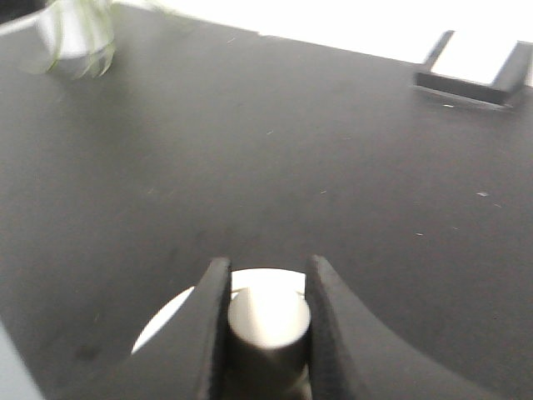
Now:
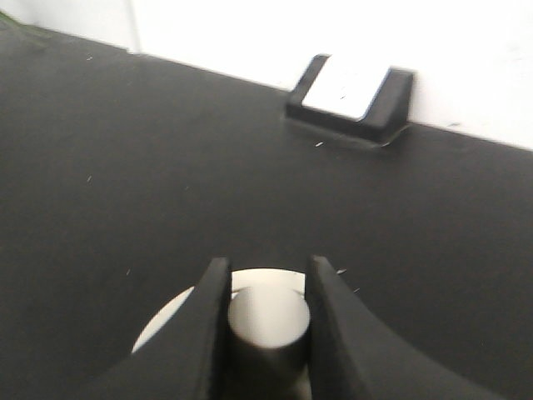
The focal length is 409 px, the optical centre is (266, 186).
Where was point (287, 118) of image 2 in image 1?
[417, 86]
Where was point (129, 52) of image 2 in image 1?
[260, 34]
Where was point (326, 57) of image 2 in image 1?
[453, 31]
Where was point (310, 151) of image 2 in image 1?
[443, 111]
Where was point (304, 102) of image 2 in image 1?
[432, 71]
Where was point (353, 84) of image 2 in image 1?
[480, 55]
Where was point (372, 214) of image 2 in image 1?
[507, 157]
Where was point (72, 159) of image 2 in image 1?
[251, 119]
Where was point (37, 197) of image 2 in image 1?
[239, 145]
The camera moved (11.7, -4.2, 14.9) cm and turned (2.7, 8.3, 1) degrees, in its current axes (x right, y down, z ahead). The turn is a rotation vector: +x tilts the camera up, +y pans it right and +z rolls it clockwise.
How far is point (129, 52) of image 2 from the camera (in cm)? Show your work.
Same point in image 1: (260, 34)
Lens distortion: small
Without the rotation = (260, 34) rotated by (-2.7, -8.3, -1) degrees = (198, 54)
Shift in x = 198 - 129 = 69 px
Pixels from centre = 198 - 266 = -68 px
Depth = (focal length * move right - pixels from centre * move ahead) / shift = (409 * 11.7 - (-68) * 14.9) / 69 = (4785.3 - (-1013.2)) / 69 = 5798.5 / 69 = 84.0 cm
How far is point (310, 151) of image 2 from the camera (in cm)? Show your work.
Same point in image 1: (443, 111)
Lens distortion: small
Without the rotation = (443, 111) rotated by (-2.7, -8.3, -1) degrees = (374, 132)
Shift in x = 374 - 310 = 64 px
Pixels from centre = 374 - 266 = 108 px
Depth = (focal length * move right - pixels from centre * move ahead) / shift = (409 * 11.7 - 108 * 14.9) / 64 = (4785.3 - 1609.2) / 64 = 3176.1 / 64 = 49.6 cm
